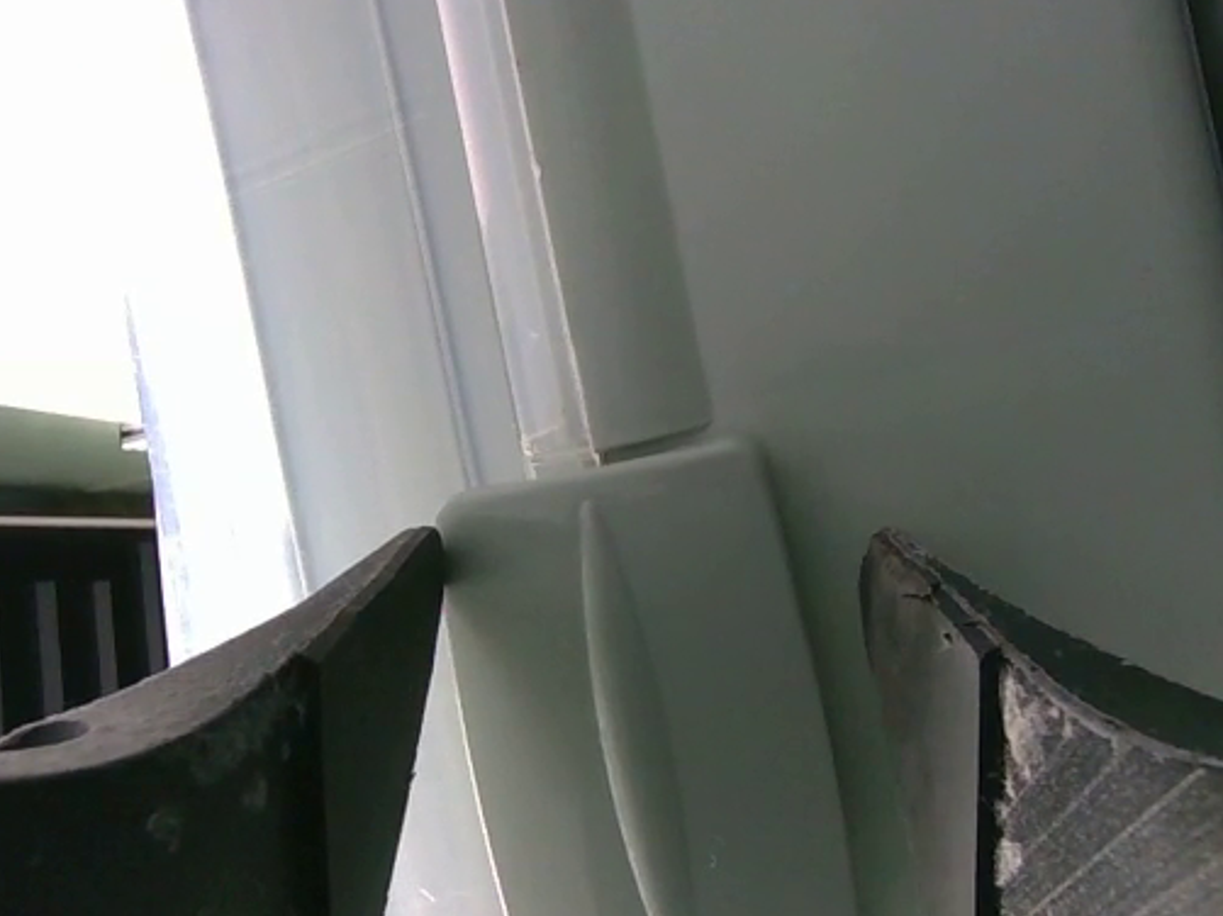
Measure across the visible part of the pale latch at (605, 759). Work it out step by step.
Physical size ≈ 5.5 cm
Edge pixels: (478, 787), (821, 712)
Size in pixels = √((821 − 478)² + (787 − 712)²) = 351 px
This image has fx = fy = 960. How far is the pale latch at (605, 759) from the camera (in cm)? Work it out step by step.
Depth = focal length × physical size ÷ size in pixels = 960 × 5.5 ÷ 351 = 15.0 cm
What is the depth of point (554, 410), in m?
0.16
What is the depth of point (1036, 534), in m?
0.15
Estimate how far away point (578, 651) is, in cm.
14.6
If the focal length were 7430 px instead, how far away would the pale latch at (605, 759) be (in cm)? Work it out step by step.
Depth = focal length × physical size ÷ size in pixels = 7430 × 5.5 ÷ 351 = 116.4 cm
